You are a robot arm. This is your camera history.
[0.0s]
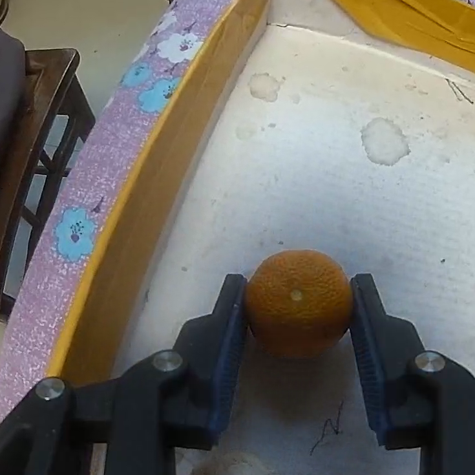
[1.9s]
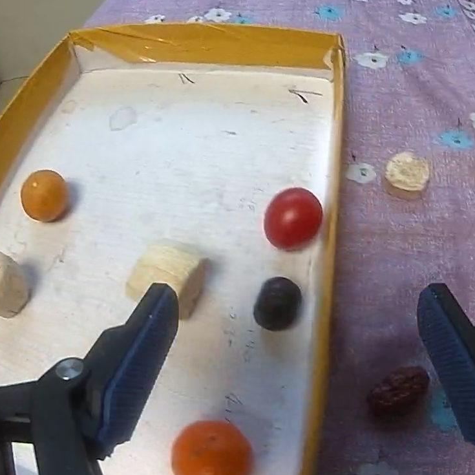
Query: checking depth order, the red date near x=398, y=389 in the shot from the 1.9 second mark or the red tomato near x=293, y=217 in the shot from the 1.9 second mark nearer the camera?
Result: red date
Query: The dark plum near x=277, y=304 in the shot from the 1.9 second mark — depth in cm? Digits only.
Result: 17.3
